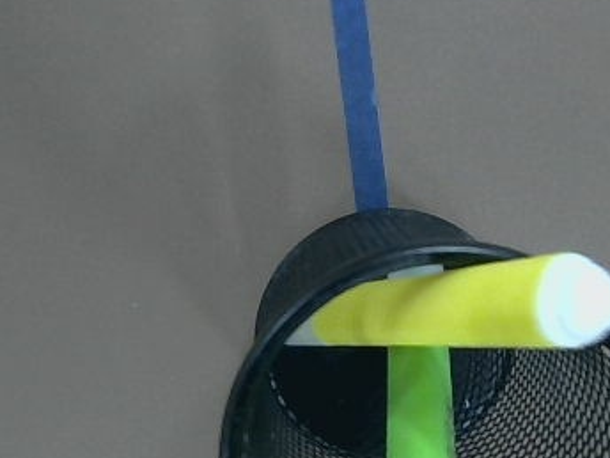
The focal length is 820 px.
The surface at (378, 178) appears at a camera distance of 248 millimeters.
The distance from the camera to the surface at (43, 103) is 243 millimeters.
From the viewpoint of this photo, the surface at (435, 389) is 173 millimeters away.
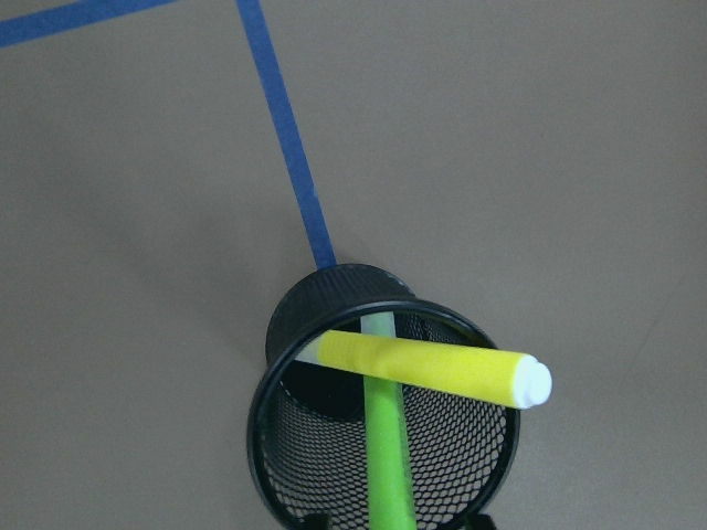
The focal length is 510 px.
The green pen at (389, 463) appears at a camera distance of 177 millimeters.
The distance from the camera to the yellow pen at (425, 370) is 166 millimeters.
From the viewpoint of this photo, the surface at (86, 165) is 227 millimeters away.
